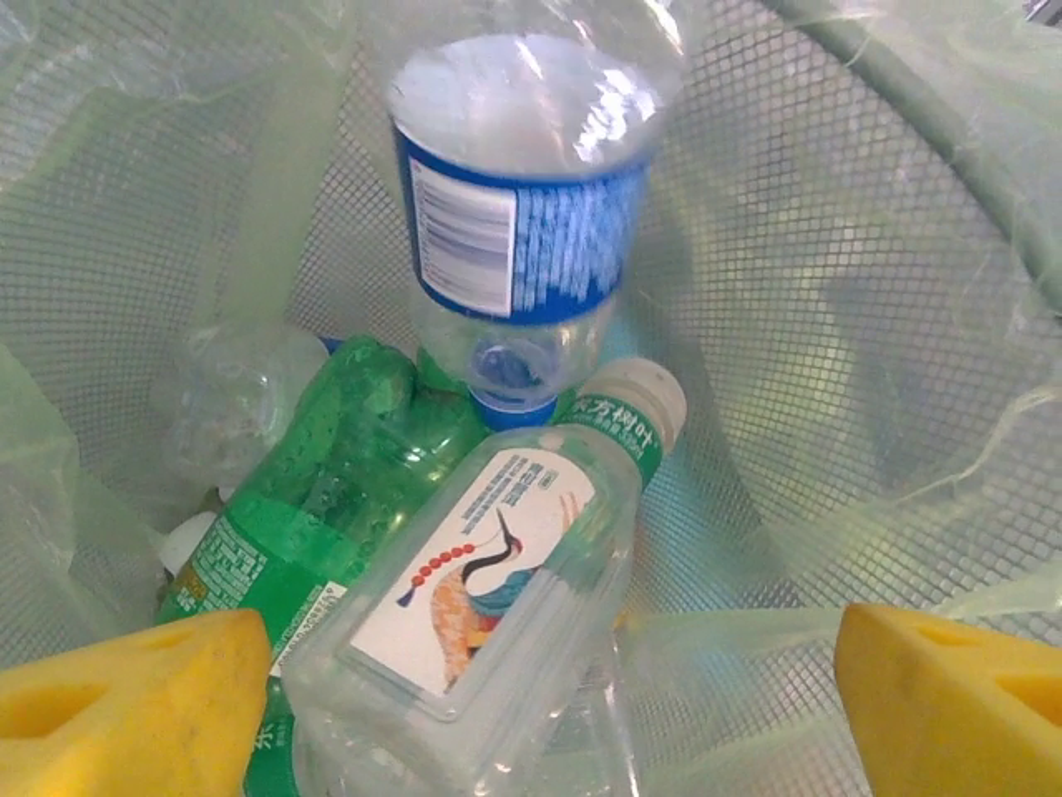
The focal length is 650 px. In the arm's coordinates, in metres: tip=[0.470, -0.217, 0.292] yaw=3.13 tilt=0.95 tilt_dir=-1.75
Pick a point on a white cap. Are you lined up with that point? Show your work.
White cap: pixel (633, 381)
Spot straight below the gripper: (486, 677)
Error right in the picture ≈ 0.051 m
Error up in the picture ≈ 0.098 m
Picture right, in the arm's axes = (cos(yaw), sin(yaw)) = (cos(3.13), sin(3.13)) = (-1.000, 0.012)
Picture up, in the arm's axes = (-sin(yaw), cos(yaw)) = (-0.012, -1.000)
Move = error right * picture right + error up * picture up = 0.051 * (-1.000, 0.012) + 0.098 * (-0.012, -1.000) = (-0.052, -0.097) m
New position = tip + move = (0.470, -0.217) + (-0.052, -0.097) = (0.418, -0.314) m
Distance to move = sqrt((-0.052)^2 + (-0.097)^2) = 0.110 m
Lined up (within 0.02 m)? 0.110 >= 0.02, so no
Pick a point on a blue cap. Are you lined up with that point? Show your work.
Blue cap: pixel (503, 414)
Spot straight below the gripper: (486, 677)
Error right in the picture ≈ 0.004 m
Error up in the picture ≈ 0.073 m
Picture right, in the arm's axes = (cos(yaw), sin(yaw)) = (cos(3.13), sin(3.13)) = (-1.000, 0.012)
Picture up, in the arm's axes = (-sin(yaw), cos(yaw)) = (-0.012, -1.000)
Move = error right * picture right + error up * picture up = 0.004 * (-1.000, 0.012) + 0.073 * (-0.012, -1.000) = (-0.005, -0.073) m
New position = tip + move = (0.470, -0.217) + (-0.005, -0.073) = (0.465, -0.290) m
Distance to move = sqrt((-0.005)^2 + (-0.073)^2) = 0.073 m
Lined up (within 0.02 m)? 0.073 >= 0.02, so no
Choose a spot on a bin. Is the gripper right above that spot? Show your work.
Bin: pixel (847, 278)
Spot straight below the gripper: (486, 677)
Error right in the picture ≈ 0.092 m
Error up in the picture ≈ 0.102 m
Picture right, in the arm's axes = (cos(yaw), sin(yaw)) = (cos(3.13), sin(3.13)) = (-1.000, 0.012)
Picture up, in the arm's axes = (-sin(yaw), cos(yaw)) = (-0.012, -1.000)
Move = error right * picture right + error up * picture up = 0.092 * (-1.000, 0.012) + 0.102 * (-0.012, -1.000) = (-0.093, -0.101) m
New position = tip + move = (0.470, -0.217) + (-0.093, -0.101) = (0.377, -0.318) m
Distance to move = sqrt((-0.093)^2 + (-0.101)^2) = 0.137 m
Lined up (within 0.02 m)? 0.137 >= 0.02, so no
